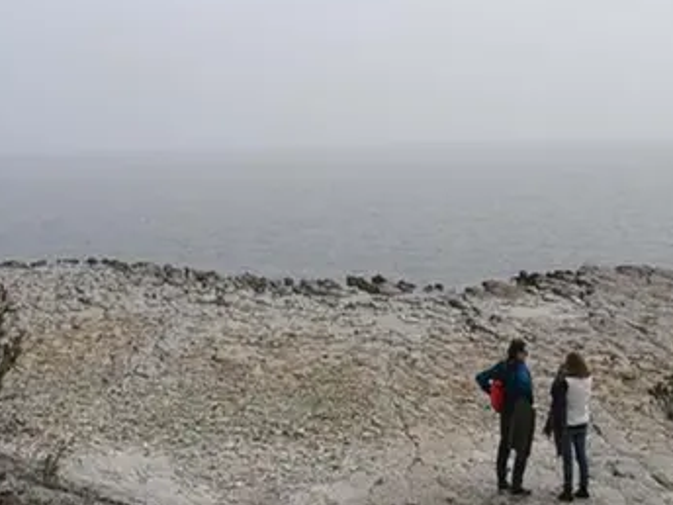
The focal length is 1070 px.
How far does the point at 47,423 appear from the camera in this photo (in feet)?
55.4

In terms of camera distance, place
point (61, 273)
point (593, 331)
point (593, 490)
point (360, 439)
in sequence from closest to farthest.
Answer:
point (593, 490), point (360, 439), point (593, 331), point (61, 273)

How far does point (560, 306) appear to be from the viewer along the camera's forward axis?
27.8 m

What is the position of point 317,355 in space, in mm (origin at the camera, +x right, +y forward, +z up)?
(-362, 21521, -2084)

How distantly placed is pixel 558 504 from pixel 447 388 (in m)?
6.01

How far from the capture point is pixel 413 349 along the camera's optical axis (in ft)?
72.7

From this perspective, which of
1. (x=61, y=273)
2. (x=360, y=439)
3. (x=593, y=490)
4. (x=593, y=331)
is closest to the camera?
(x=593, y=490)

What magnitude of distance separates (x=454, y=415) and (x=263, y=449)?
352 centimetres

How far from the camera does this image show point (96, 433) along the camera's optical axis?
16558 millimetres

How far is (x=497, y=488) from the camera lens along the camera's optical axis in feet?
45.7

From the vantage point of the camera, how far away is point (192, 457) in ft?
51.3

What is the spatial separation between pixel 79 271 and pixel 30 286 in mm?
6071

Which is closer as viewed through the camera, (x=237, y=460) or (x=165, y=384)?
(x=237, y=460)

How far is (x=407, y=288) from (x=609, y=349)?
11.2 m

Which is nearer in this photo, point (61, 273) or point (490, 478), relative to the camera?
point (490, 478)

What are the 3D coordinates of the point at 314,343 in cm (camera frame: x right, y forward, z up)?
(-46, 2261, -194)

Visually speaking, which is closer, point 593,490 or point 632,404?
point 593,490

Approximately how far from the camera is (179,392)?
18.8 m

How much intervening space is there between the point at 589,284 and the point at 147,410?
17.3 meters

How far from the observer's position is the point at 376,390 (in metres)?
19.0

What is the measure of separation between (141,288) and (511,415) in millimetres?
19102

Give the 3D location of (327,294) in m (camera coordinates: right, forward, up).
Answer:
(-0.23, 30.60, -1.22)

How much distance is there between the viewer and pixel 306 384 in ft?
63.7
